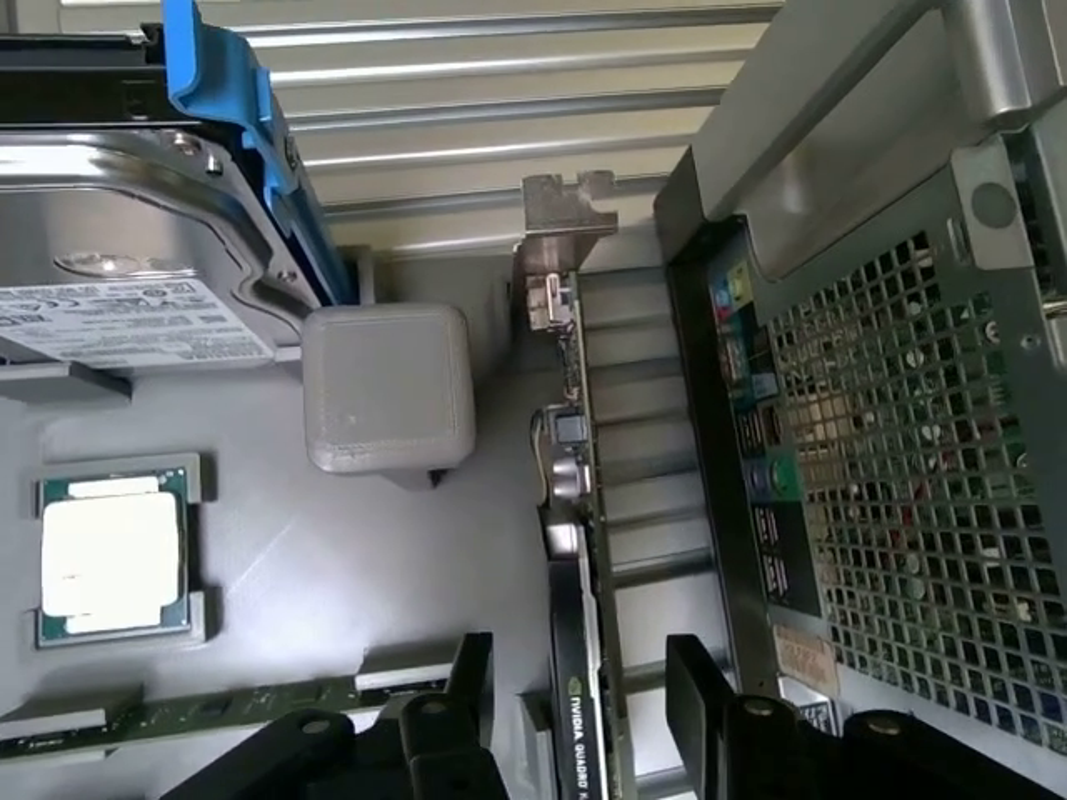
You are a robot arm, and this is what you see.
If the grey block at (385, 390) and the graphics card at (571, 502) traded places, would the grey block at (385, 390) end up to the right or left of the graphics card at (571, 502)?
=> right
If I poke the right side of the grey block at (385, 390), as seen in the image, does it move closer to the bracket?
=> no
If the arm drove the camera straight at either of the graphics card at (571, 502) or the grey block at (385, 390) at the same speed, which would leave more time to stop before impact?
=> the graphics card
